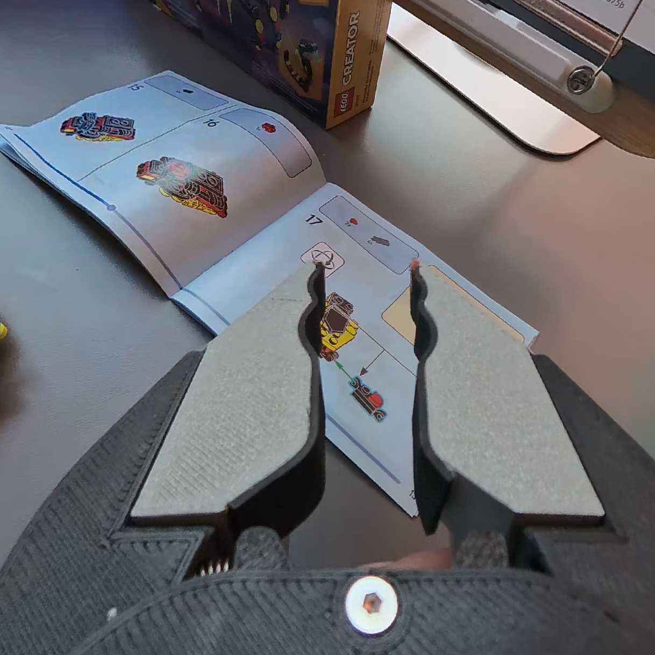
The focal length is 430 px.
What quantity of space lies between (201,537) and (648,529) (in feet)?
0.207

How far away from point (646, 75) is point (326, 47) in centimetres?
15.2

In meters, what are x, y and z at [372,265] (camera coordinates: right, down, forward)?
(0.023, -0.031, 0.207)

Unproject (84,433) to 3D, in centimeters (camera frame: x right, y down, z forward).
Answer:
(-8.4, 3.6, 16.4)

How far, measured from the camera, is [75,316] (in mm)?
185

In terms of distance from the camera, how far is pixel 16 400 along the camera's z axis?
6.60 inches

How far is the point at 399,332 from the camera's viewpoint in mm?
191

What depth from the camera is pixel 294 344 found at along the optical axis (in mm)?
98

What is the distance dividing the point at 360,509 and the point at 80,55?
294 mm

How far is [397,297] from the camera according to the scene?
0.657 feet

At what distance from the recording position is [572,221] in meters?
0.238

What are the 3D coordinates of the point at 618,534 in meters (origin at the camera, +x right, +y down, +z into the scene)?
(0.042, 0.029, 0.059)

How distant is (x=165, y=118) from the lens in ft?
0.734

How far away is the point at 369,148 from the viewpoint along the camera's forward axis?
9.88 inches

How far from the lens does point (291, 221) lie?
21.4 cm
